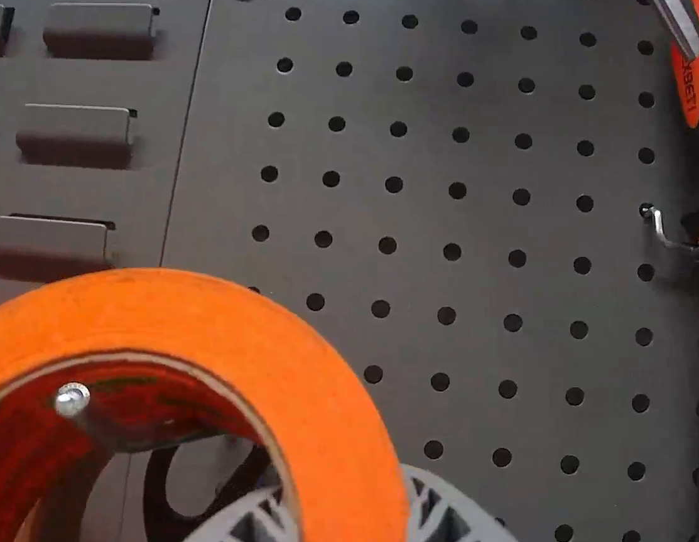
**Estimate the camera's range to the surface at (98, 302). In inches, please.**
5.0 inches or so.

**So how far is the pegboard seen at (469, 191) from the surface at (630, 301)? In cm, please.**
7.6 centimeters or so.

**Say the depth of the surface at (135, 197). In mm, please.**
About 250 millimeters.

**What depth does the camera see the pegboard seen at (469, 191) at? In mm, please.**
It's about 245 millimeters away.

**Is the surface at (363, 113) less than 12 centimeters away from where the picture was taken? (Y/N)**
N

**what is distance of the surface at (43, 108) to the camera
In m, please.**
About 0.257 meters.

